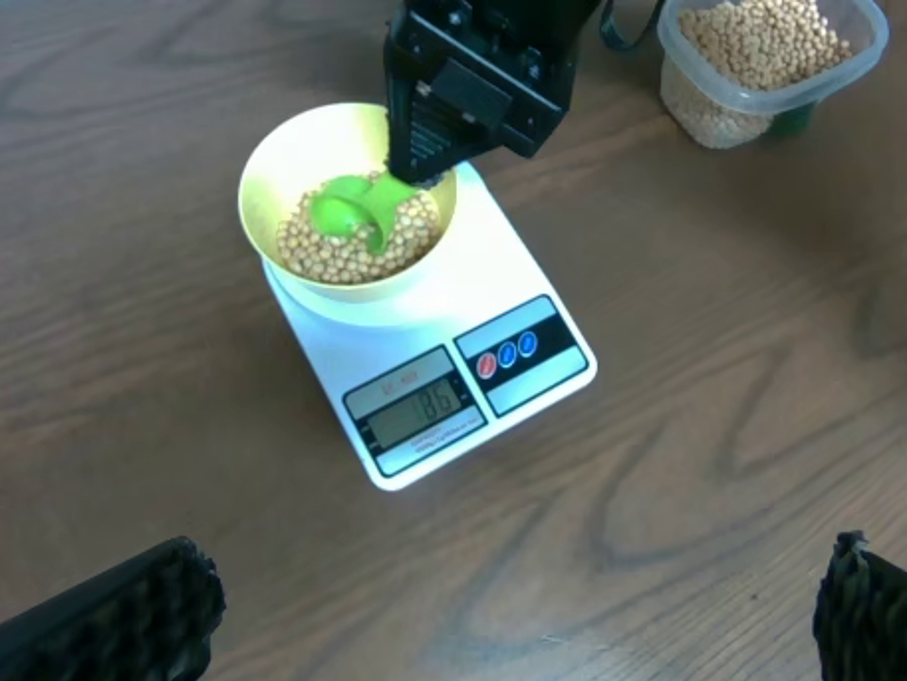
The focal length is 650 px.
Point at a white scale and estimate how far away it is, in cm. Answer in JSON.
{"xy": [443, 360], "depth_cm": 38.1}
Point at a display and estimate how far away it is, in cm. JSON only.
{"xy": [429, 404], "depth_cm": 37.3}
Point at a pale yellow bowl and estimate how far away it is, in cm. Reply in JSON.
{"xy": [328, 141], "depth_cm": 37.8}
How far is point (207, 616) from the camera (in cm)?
9.4
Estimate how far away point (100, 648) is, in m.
0.071
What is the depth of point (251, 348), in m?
0.393
